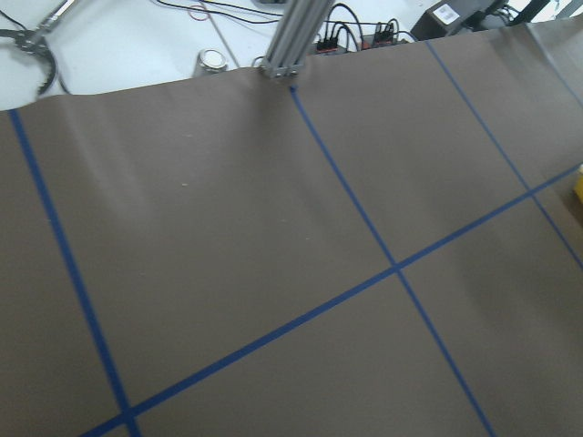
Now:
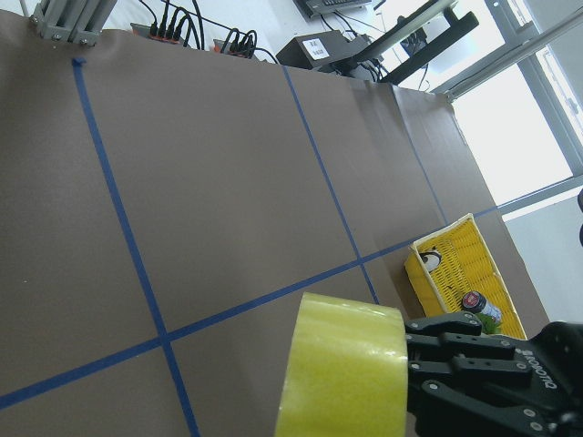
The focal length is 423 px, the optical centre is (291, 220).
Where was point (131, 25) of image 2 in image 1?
hidden
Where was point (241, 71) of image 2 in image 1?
[395, 57]
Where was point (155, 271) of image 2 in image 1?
[379, 222]
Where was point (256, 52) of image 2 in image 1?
[397, 35]
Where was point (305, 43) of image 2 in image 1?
[435, 12]
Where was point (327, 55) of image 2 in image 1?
[457, 16]
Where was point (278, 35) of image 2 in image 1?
[407, 13]
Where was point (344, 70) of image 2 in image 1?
[474, 23]
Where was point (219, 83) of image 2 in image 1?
[382, 72]
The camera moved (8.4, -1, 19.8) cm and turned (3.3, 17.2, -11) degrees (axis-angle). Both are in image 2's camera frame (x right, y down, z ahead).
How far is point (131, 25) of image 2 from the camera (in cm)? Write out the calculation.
Same point in image 1: hidden, so can't triangulate
Depth by eye ~ 71.7 cm
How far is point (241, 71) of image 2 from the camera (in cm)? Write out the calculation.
Same point in image 1: (395, 57)
Lens distortion: small
Corrected for the turn = (395, 57) rotated by (-3.3, -17.2, 11) degrees = (291, 99)
Shift in x = 291 - 241 = 50 px
Pixels from centre = 291 - 291 = 0 px
Depth = (focal length * move right - pixels from centre * move ahead) / shift = (423 * 8.4 - 0 * 19.8) / 50 = (3553.2 - 0) / 50 = 3553.2 / 50 = 71.1 cm
